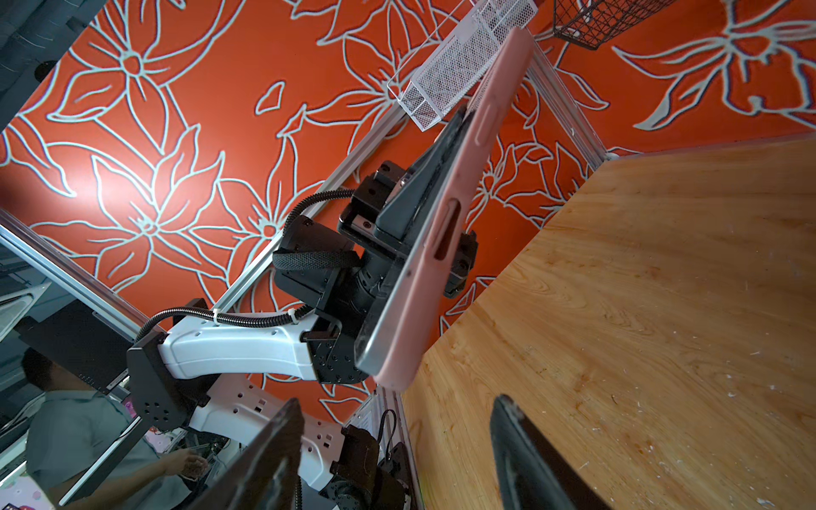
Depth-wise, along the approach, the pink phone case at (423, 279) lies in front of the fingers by 1.6 cm.
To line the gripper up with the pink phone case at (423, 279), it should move 0.9 cm right and 3.7 cm up.
